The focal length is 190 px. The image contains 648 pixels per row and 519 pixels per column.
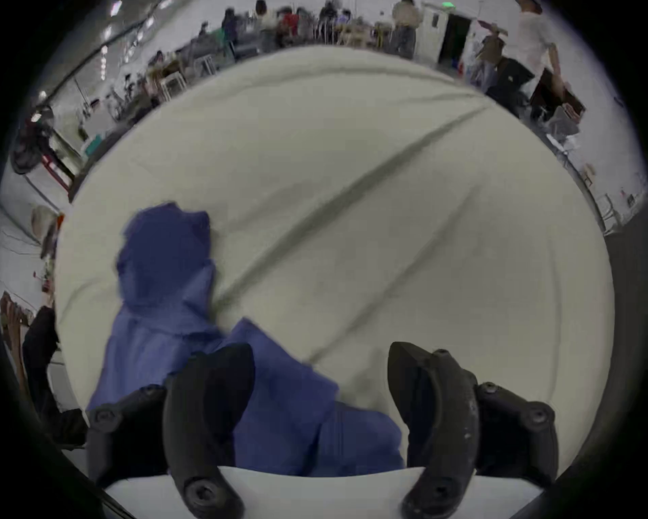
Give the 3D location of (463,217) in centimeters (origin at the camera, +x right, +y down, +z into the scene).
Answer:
(13.2, -4.0, 14.8)

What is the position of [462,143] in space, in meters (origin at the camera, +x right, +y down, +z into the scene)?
(0.205, -0.172, 0.202)

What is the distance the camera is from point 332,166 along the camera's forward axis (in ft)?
0.520

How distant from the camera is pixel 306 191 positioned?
147mm

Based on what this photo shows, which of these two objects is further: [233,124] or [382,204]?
[233,124]

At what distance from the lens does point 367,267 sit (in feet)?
0.414

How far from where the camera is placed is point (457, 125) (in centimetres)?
22.5

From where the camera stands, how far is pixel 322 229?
0.135 meters

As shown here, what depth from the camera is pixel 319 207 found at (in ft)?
0.464

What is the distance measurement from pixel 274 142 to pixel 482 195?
237mm

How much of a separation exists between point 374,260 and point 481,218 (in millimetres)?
134

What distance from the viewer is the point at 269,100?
8.41 inches

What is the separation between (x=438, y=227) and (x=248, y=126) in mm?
236

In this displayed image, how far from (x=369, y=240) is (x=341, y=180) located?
0.060 meters

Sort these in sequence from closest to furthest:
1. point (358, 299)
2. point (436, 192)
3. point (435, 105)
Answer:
point (358, 299) < point (436, 192) < point (435, 105)

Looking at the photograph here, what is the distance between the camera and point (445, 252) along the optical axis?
133mm

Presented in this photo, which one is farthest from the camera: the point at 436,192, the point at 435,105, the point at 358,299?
the point at 435,105

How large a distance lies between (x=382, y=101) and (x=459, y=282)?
284mm

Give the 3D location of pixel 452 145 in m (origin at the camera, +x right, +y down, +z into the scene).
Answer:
(0.177, -0.157, 0.195)

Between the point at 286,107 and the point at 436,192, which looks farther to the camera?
the point at 286,107

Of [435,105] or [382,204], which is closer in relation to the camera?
[382,204]

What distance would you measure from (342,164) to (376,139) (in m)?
0.064

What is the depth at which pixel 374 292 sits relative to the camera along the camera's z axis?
126 mm
